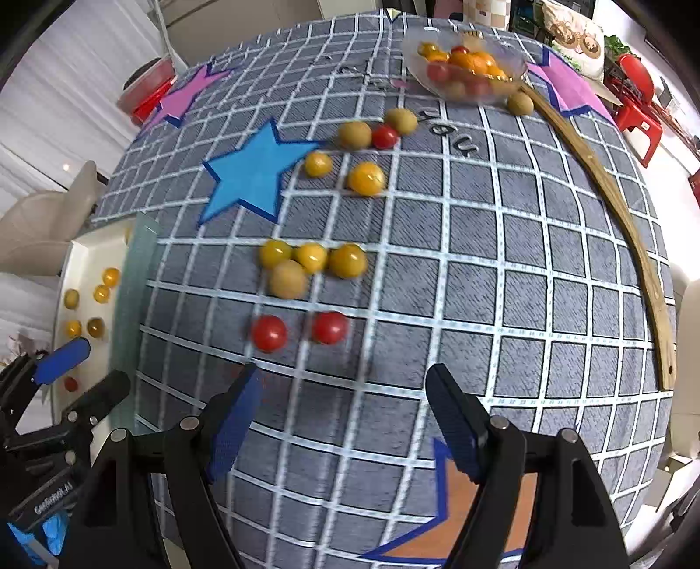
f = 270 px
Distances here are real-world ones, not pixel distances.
From pixel x=460, y=500 to pixel x=435, y=489 it is 2.0 cm.
Of pixel x=218, y=384 and pixel x=297, y=158, the camera is closer to pixel x=218, y=384.
Checking pixel x=387, y=72 against pixel x=513, y=303, the one with less depth is pixel x=513, y=303.
From where the picture was taken, pixel x=299, y=317 is about 17.1 cm away.
Pixel x=435, y=489 lies at roughly 12.8 cm from the camera.
